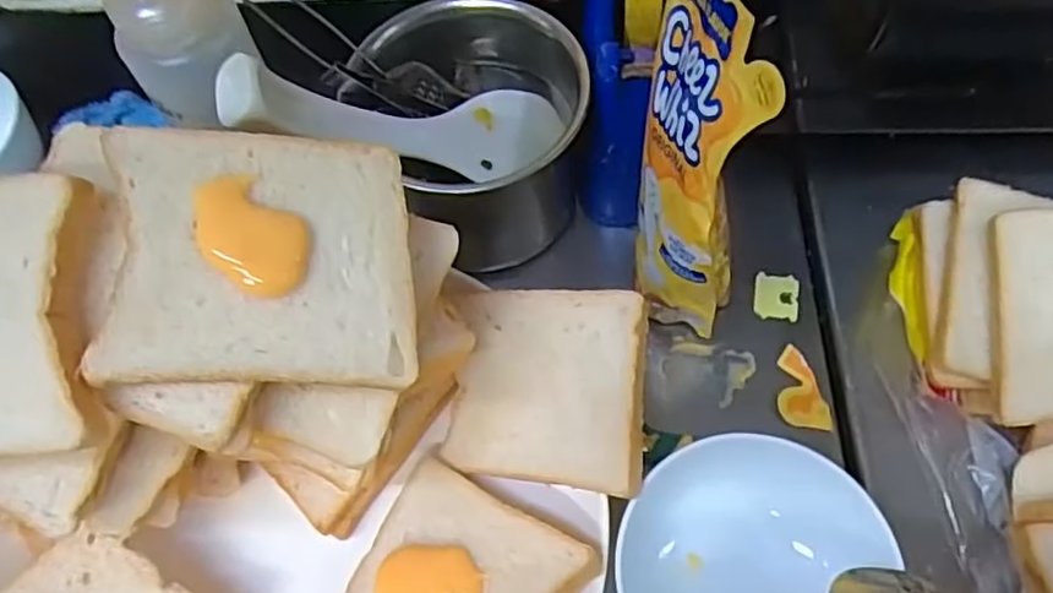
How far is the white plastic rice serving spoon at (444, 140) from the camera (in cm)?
34.4
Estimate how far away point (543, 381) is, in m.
0.32
